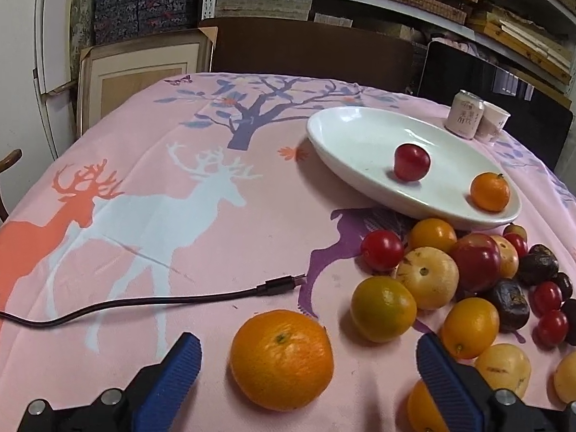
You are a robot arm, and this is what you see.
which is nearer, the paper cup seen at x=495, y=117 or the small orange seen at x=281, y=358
the small orange

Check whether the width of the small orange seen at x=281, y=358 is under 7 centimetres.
yes

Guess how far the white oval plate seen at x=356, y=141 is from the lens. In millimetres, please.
approximately 341 millimetres

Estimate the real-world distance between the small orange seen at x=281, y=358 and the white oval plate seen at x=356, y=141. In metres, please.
approximately 0.299 metres

